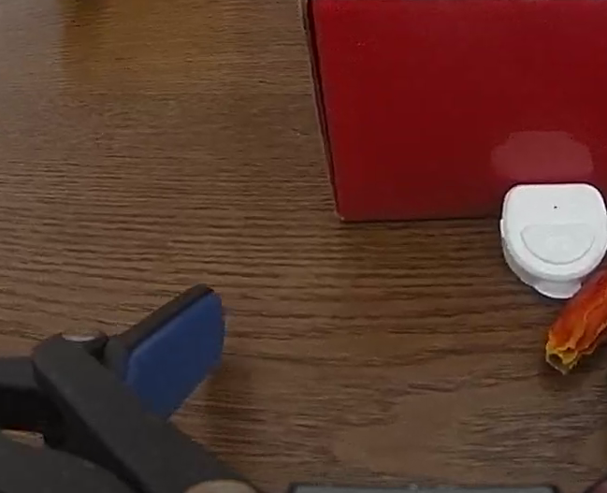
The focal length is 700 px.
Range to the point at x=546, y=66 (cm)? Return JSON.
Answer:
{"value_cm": 14.4}
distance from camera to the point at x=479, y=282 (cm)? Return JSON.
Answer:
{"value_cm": 17.4}
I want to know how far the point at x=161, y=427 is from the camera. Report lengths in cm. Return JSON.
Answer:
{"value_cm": 7.9}
